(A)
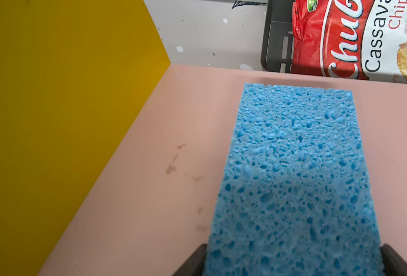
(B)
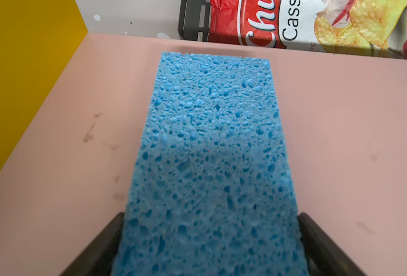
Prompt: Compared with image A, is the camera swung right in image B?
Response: yes

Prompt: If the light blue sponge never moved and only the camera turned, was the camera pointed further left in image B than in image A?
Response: no

